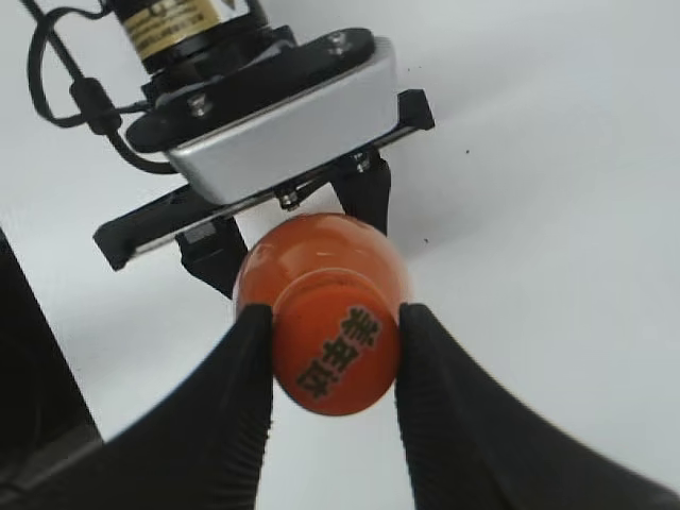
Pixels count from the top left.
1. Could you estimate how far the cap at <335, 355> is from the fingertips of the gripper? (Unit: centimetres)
1.1
